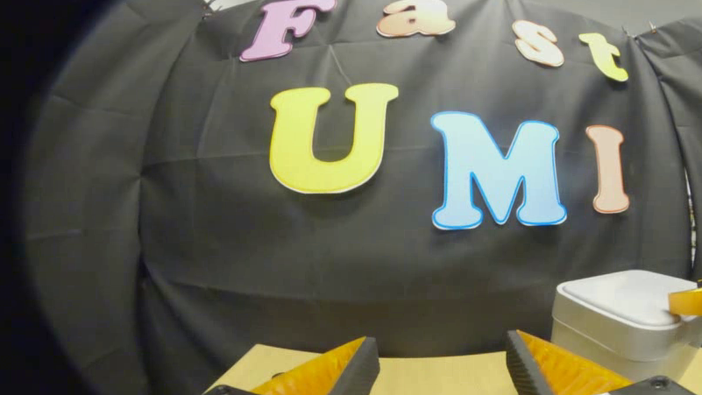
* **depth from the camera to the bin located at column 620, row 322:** 160 mm
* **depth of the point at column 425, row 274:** 634 mm
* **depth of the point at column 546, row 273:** 576 mm
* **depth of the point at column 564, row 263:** 572 mm
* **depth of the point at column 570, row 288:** 288 mm
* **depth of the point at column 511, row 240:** 602 mm
